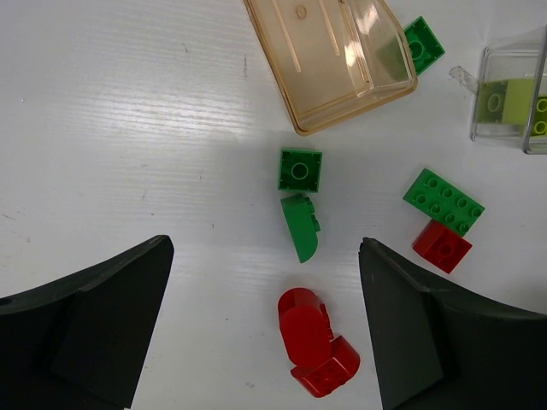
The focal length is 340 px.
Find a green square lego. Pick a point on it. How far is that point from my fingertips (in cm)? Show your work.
Where the fingertips would meet: at (259, 245), depth ~ 14.9 cm
Green square lego: at (301, 164), depth ~ 25.5 cm
Forward = object depth - fingertip depth = 25.5 - 14.9 = 10.6 cm
Right of the fingertips ~ 2.7 cm
Down from the fingertips ~ -5.0 cm
Distance = sqrt(forward**2 + right**2 + down**2) = sqrt(10.6**2 + 2.7**2 + (-5.0)**2) = 12.0 cm
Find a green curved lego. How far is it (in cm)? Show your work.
Pixel: (299, 209)
Edge pixels: (294, 196), (313, 254)
Size in pixels = sqrt((313 - 294)**2 + (254 - 196)**2) = 61 px
Actual size ~ 4.9 cm
Distance = focal length * actual size / size in pixels = 340 * 4.9 / 61 = 27.3 cm
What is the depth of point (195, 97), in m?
0.260
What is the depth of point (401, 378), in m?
0.094
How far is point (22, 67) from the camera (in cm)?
25.0
